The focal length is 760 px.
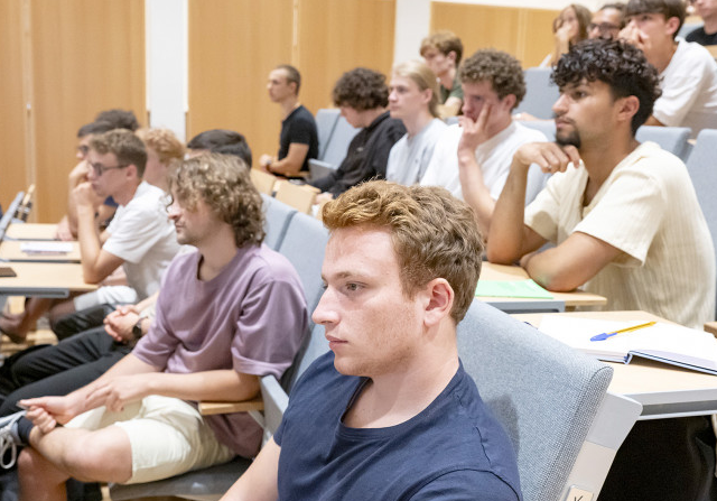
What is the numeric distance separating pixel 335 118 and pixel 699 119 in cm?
310

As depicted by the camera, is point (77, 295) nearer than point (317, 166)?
Yes

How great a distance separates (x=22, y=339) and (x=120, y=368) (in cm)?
193

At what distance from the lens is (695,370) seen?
1.25 metres

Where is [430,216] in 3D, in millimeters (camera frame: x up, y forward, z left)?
(48, 1083, -103)

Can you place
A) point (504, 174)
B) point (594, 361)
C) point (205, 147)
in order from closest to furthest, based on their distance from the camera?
point (594, 361) → point (504, 174) → point (205, 147)

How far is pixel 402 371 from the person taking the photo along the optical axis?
3.54 feet

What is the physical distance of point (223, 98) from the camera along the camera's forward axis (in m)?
6.89

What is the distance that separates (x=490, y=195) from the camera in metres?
2.46

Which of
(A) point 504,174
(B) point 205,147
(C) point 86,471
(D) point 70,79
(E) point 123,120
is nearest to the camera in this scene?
(C) point 86,471

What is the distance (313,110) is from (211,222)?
533cm

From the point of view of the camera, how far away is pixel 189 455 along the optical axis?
6.02 feet

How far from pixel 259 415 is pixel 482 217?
936 mm

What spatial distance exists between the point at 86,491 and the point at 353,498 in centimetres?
169

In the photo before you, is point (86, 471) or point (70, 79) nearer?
point (86, 471)

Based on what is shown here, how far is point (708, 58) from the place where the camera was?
3247 mm

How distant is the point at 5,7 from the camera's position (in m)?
6.35

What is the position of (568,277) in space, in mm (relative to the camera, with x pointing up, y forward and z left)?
(-63, 1809, -496)

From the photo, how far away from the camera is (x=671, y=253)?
1849 millimetres

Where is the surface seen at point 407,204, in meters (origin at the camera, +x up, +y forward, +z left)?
(0.07, 1.09, -0.07)

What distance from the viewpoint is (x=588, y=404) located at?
1014 mm

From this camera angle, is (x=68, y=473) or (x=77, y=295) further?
(x=77, y=295)

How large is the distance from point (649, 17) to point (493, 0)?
5.45 metres
